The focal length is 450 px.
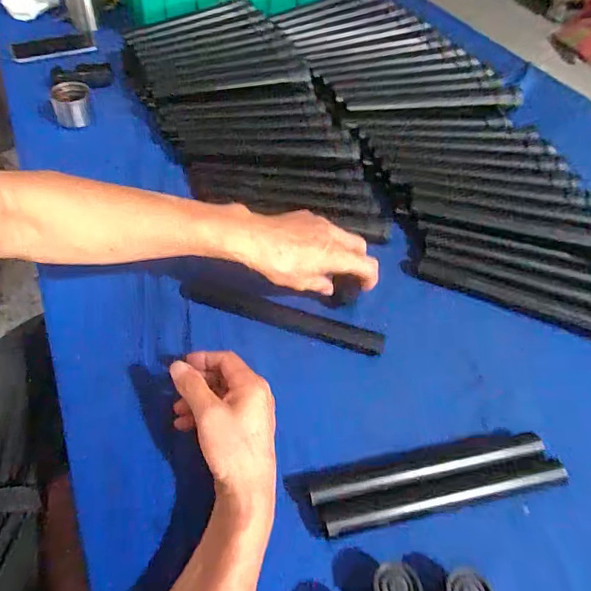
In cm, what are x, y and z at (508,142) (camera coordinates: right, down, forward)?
(29.5, -21.8, 68.8)

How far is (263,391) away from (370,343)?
16.7 cm

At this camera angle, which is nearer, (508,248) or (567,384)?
(567,384)

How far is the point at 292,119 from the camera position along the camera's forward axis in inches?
27.02

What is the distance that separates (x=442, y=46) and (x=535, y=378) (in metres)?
0.563

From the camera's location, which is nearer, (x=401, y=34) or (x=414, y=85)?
(x=414, y=85)

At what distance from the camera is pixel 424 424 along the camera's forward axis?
52.1 centimetres

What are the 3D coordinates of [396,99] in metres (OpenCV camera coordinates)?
(0.153, -0.308, 0.734)

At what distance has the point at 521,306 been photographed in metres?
0.571

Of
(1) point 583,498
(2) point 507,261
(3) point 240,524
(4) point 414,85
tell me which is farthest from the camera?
(4) point 414,85

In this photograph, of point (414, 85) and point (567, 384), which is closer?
point (567, 384)

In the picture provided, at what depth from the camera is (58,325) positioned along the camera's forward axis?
0.508 metres

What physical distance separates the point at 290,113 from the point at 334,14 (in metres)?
0.293

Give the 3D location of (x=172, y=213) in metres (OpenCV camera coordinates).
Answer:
(-0.118, -0.078, 0.414)

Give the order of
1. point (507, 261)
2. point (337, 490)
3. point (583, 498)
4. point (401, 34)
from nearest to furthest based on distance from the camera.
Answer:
point (337, 490), point (583, 498), point (507, 261), point (401, 34)

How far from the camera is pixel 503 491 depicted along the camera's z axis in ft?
1.409

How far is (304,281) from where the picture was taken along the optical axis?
46.3 centimetres

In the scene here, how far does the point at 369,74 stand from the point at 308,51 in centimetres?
10.9

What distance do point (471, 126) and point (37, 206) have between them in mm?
613

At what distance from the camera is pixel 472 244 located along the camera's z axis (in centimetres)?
60.6

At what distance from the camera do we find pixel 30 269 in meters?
1.267

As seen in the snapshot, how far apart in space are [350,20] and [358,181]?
40.0 centimetres

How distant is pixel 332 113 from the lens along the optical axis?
70.4 centimetres
